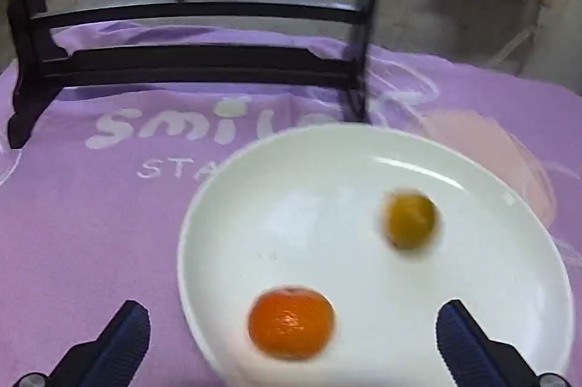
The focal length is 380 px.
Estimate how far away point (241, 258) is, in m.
0.237
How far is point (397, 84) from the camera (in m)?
0.422
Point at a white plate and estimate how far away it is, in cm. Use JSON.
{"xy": [292, 210], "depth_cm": 27.2}
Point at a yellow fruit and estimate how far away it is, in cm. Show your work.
Location: (409, 213)
Edges: (410, 191), (410, 249)
Apparent size = 249 - 191 = 58 px
Physical size ≈ 3.8 cm
Distance = focal length × physical size / apparent size = 380 × 3.8 / 58 = 24.9 cm
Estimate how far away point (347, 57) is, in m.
0.349
